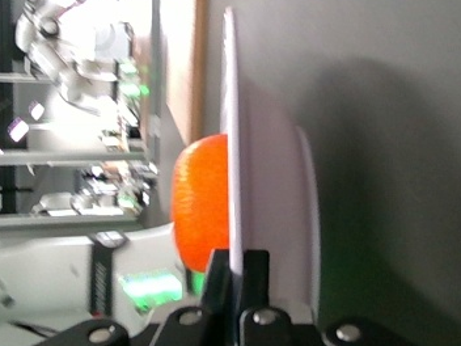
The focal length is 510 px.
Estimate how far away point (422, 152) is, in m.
0.19
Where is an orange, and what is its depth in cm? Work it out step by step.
Location: (199, 177)
Opposite edges: (199, 141), (200, 270)
Span in the image = √((200 − 199)² + (270 − 141)²) = 129 px
Actual span ≈ 5.7 cm
Depth = focal length × actual span / span in the image = 510 × 5.7 / 129 = 22.5 cm
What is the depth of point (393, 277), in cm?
20.3
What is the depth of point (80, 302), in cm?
74.9
